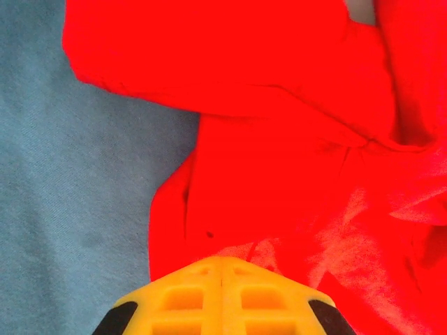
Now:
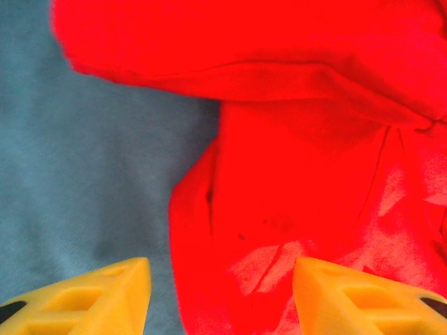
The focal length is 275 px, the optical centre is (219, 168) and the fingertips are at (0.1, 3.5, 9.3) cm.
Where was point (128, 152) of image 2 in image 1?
[120, 154]
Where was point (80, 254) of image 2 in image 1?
[71, 241]
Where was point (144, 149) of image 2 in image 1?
[136, 152]
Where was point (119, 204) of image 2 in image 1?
[109, 200]
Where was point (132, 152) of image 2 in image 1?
[124, 154]
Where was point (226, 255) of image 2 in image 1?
[197, 251]
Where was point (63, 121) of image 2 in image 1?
[67, 124]
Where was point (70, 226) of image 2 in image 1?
[65, 216]
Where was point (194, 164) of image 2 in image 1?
[177, 168]
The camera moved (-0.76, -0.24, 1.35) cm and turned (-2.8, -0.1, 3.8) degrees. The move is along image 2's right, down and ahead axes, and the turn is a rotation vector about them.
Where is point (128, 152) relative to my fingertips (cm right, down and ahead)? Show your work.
Same point in image 1: (120, 154)
Lens distortion: small
Corrected for the turn = (120, 154) rotated by (2.8, 0.1, -3.8) degrees = (119, 147)
Parallax in x = 119 - 128 = -9 px, too small to triangulate
Depth ≈ 9.4 cm
Right of the camera = (x - centre x) * depth / focal length = (128 - 219) * 9.4 / 275 = -3.1 cm
Down from the camera = (y - centre y) * depth / focal length = (152 - 168) * 9.4 / 275 = -0.5 cm
Offset = (right, down, depth) - fingertips = (-3.1, -0.5, 9.4) - (0.1, 3.5, 9.3) = (-3.2, -4.0, 0.1) cm
Between the fingers? no
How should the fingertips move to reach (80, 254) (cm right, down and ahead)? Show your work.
Same point in image 1: (71, 241)
Lens distortion: small
Corrected for the turn = (71, 241) rotated by (2.8, 0.1, -3.8) degrees = (78, 236)
Parallax in y = 236 - 254 = -18 px
Pixels from centre = 236 - 168 = 68 px
Depth = (focal length * move down - pixels from centre * move ahead) / parallax = (275 * (-0.24) - 68 * 1.35) / (-18) = (-66 - 91.8) / (-18) = -157.8 / (-18) = 8.8 cm
Right of the camera = (x - centre x) * depth / focal length = (80 - 219) * 8.8 / 275 = -4.4 cm
Down from the camera = (y - centre y) * depth / focal length = (254 - 168) * 8.8 / 275 = 2.8 cm
Offset = (right, down, depth) - fingertips = (-4.4, 2.8, 8.8) - (0.1, 3.5, 9.3) = (-4.5, -0.7, -0.5) cm
Between the fingers? maybe
